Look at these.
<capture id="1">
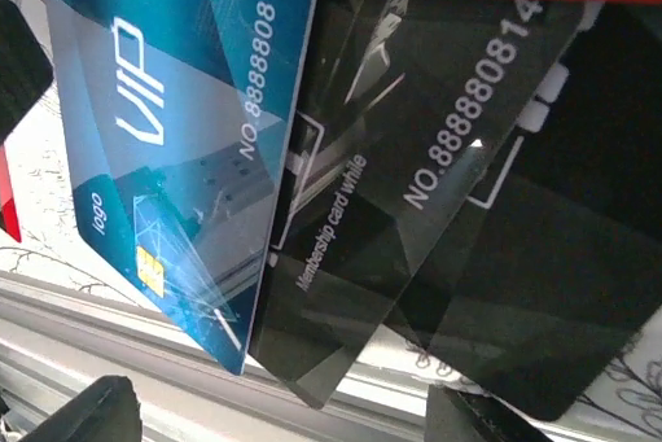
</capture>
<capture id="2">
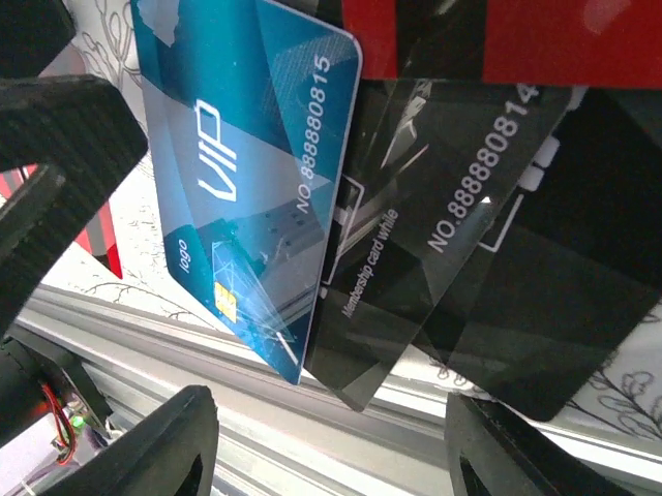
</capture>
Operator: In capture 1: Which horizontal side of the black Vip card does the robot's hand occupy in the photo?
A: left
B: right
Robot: A
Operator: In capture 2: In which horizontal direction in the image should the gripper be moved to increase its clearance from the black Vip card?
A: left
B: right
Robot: A
